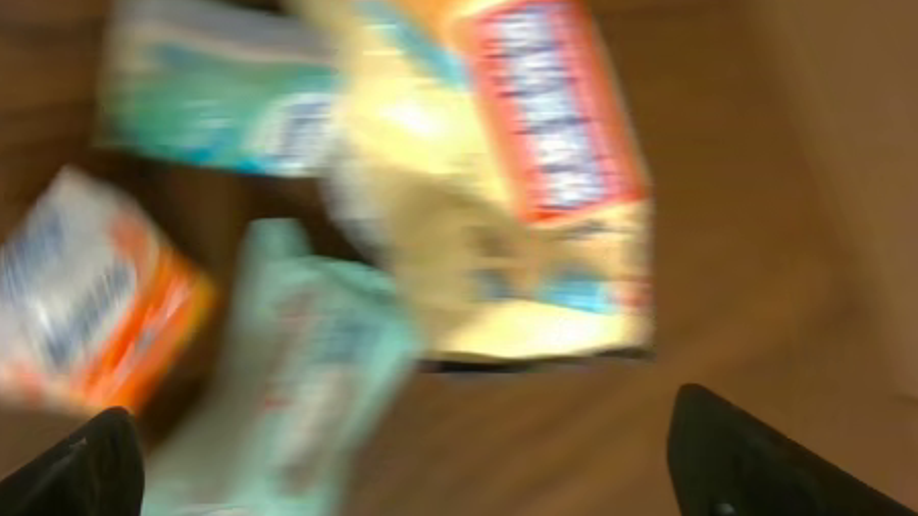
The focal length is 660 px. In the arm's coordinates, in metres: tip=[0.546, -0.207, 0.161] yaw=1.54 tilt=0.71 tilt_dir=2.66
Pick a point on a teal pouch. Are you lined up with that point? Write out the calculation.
Teal pouch: pixel (221, 76)
Spot straight below the gripper: (247, 396)
Offset right in the image ≈ -0.015 m
Offset up in the image ≈ 0.105 m
Image right, in the arm's axes = (cos(yaw), sin(yaw)) = (cos(1.54), sin(1.54)) = (0.031, 1.000)
Image up, in the arm's axes = (-sin(yaw), cos(yaw)) = (-1.000, 0.031)
Move = offset right · image right + offset up · image up = -0.015 · (0.031, 1.000) + 0.105 · (-1.000, 0.031) = (-0.105, -0.012) m
Goal = tip + move = (0.546, -0.207) + (-0.105, -0.012) = (0.441, -0.219) m
Distance to move = √((-0.105)² + (-0.012)²) = 0.106 m
Lined up (within 0.02 m)? 0.106 ≥ 0.02, so no
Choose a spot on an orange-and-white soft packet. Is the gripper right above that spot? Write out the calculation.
Orange-and-white soft packet: pixel (72, 323)
Spot straight below the gripper: (247, 396)
Offset right in the image ≈ -0.054 m
Offset up in the image ≈ 0.022 m
Image right, in the arm's axes = (cos(yaw), sin(yaw)) = (cos(1.54), sin(1.54)) = (0.031, 1.000)
Image up, in the arm's axes = (-sin(yaw), cos(yaw)) = (-1.000, 0.031)
Move = offset right · image right + offset up · image up = -0.054 · (0.031, 1.000) + 0.022 · (-1.000, 0.031) = (-0.024, -0.053) m
Goal = tip + move = (0.546, -0.207) + (-0.024, -0.053) = (0.522, -0.260) m
Distance to move = √((-0.024)² + (-0.053)²) = 0.058 m
Lined up (within 0.02 m)? 0.058 ≥ 0.02, so no
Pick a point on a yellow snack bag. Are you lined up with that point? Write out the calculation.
Yellow snack bag: pixel (492, 186)
Spot straight below the gripper: (247, 396)
Offset right in the image ≈ 0.083 m
Offset up in the image ≈ 0.075 m
Image right, in the arm's axes = (cos(yaw), sin(yaw)) = (cos(1.54), sin(1.54)) = (0.031, 1.000)
Image up, in the arm's axes = (-sin(yaw), cos(yaw)) = (-1.000, 0.031)
Move = offset right · image right + offset up · image up = 0.083 · (0.031, 1.000) + 0.075 · (-1.000, 0.031) = (-0.072, 0.085) m
Goal = tip + move = (0.546, -0.207) + (-0.072, 0.085) = (0.474, -0.122) m
Distance to move = √((-0.072)² + 0.085²) = 0.111 m
Lined up (within 0.02 m)? 0.111 ≥ 0.02, so no
